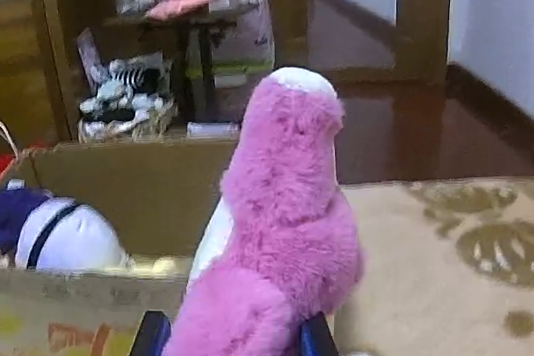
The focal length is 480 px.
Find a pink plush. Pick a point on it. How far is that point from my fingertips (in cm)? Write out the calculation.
Where the fingertips would meet: pixel (238, 335), depth: about 12.9 cm
Pink plush: pixel (273, 301), depth: about 10.4 cm
Forward = object depth - fingertip depth = 10.4 - 12.9 = -2.5 cm
Right of the fingertips: about 0.8 cm
Down from the fingertips: about -1.5 cm
Distance = sqrt(forward^2 + right^2 + down^2) = sqrt((-2.5)^2 + 0.8^2 + (-1.5)^2) = 3.0 cm
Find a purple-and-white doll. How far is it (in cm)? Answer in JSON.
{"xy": [50, 233], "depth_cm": 26.9}
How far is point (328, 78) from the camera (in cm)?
202.6
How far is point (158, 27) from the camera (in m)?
1.29
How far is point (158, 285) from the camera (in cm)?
21.6
